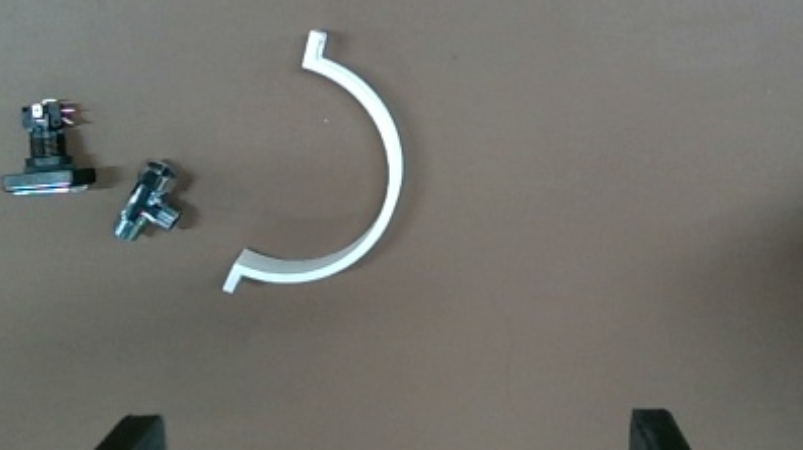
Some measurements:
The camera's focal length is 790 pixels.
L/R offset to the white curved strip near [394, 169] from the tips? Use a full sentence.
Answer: Centering the tool tip on the white curved strip near [394, 169] calls for a sideways translation of 3.0 centimeters left.
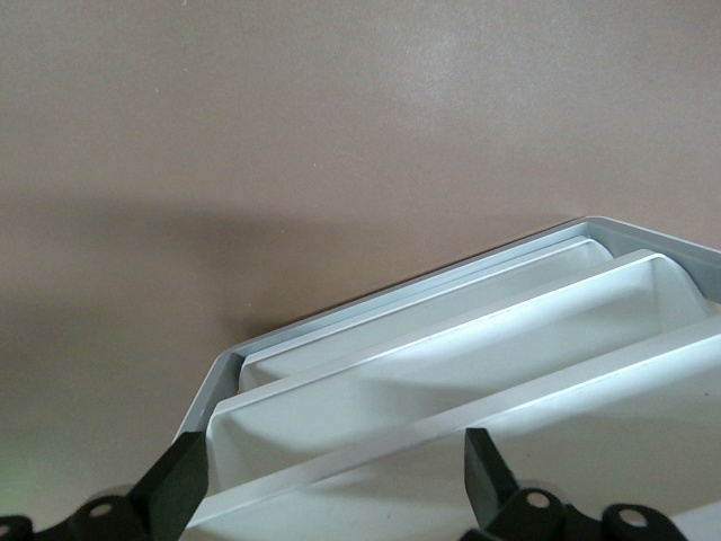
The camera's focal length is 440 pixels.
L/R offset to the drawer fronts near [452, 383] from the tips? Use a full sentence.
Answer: Centering the tool tip on the drawer fronts near [452, 383] calls for a sideways translation of 5.9 centimeters right.
